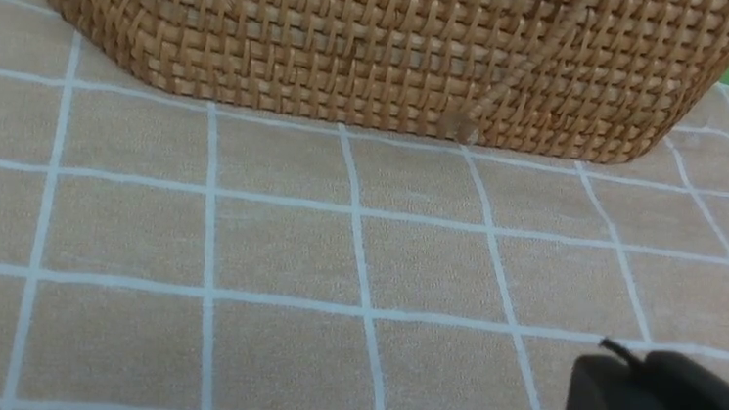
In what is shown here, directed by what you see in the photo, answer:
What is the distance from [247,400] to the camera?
22.2cm

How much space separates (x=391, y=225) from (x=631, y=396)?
181 millimetres

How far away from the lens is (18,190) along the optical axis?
24.4cm

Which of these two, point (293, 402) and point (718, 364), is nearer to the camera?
point (293, 402)

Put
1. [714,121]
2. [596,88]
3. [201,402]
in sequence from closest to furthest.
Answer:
[201,402] < [596,88] < [714,121]

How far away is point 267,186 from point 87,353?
0.085 metres

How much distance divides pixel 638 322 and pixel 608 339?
17 millimetres

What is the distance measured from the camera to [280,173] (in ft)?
0.933

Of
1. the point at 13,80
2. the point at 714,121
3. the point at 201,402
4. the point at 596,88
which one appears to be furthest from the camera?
the point at 714,121

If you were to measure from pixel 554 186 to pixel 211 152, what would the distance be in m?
0.126

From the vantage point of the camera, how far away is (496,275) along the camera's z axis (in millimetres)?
283

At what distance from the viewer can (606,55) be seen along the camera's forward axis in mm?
307

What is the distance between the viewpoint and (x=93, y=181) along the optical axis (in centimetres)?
25.6

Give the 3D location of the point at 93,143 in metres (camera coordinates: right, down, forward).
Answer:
(-0.083, -0.019, 0.266)

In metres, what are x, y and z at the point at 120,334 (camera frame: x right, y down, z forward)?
(-0.063, 0.033, 0.223)

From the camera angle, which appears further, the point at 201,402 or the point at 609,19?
the point at 609,19

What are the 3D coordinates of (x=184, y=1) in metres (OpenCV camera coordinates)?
(-0.056, -0.063, 0.270)

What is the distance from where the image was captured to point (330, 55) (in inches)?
11.50

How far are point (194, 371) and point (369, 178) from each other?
100 millimetres

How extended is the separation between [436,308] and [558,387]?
4.0 centimetres

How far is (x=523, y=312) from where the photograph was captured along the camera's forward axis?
0.907 feet

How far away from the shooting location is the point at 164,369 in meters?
0.220
